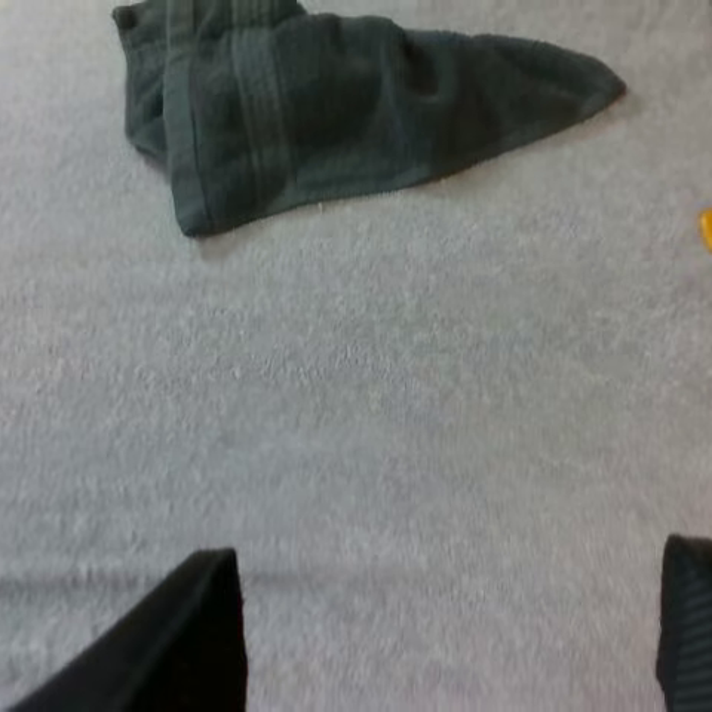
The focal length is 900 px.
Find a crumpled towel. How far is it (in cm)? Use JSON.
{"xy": [333, 104], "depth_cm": 51.9}
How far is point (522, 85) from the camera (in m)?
0.532
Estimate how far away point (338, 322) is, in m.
0.490
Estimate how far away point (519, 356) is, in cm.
45.8
